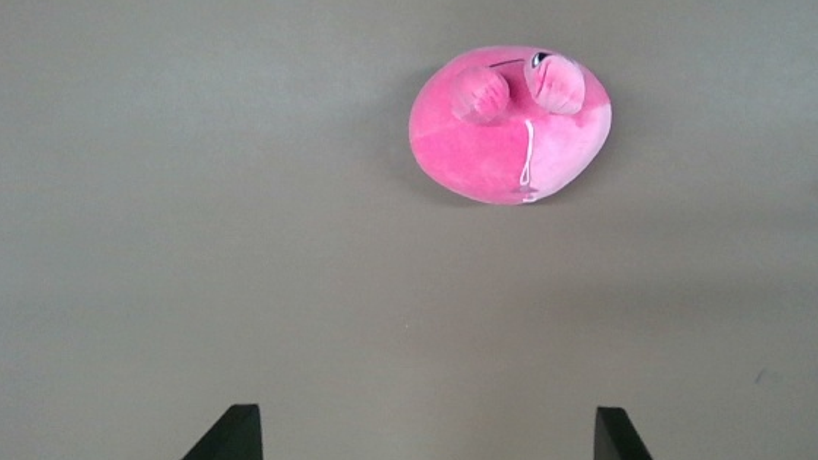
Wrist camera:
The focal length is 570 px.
Q: In three-dimensional space, how far apart are the brown table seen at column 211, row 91 and the pink toy seen at column 511, row 124, in centimetres? Round it.
A: about 36 centimetres
Q: Measure the width of the pink toy from the image. Use centimetres. Round it.
A: about 19 centimetres
